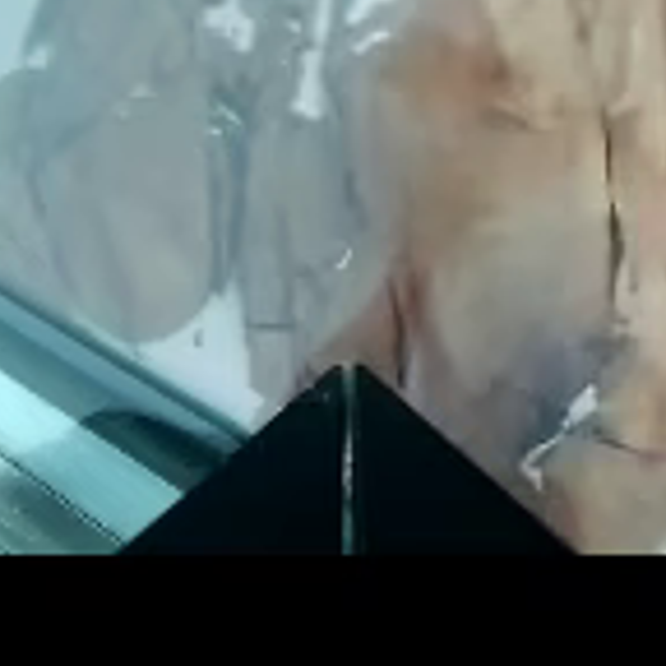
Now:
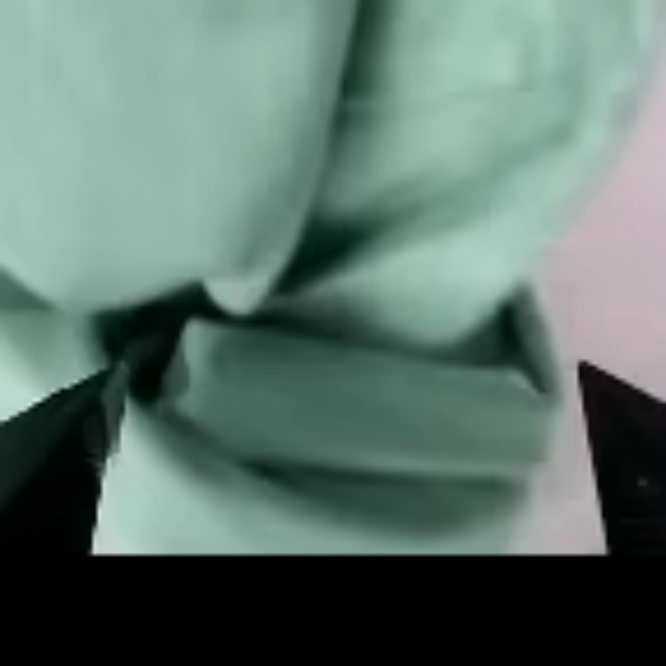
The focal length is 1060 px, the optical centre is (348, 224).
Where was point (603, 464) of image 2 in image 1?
on the gripper
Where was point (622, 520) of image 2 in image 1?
on the gripper
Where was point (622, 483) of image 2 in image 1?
on the gripper
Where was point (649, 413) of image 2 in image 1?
on the gripper
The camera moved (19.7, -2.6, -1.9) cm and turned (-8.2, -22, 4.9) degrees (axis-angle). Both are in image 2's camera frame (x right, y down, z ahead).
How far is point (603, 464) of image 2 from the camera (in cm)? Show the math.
In image 1: it moves with the camera, so can't triangulate
Depth ≈ 18.0 cm
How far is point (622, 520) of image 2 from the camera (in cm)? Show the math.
In image 1: it moves with the camera, so can't triangulate
Depth ≈ 17.2 cm
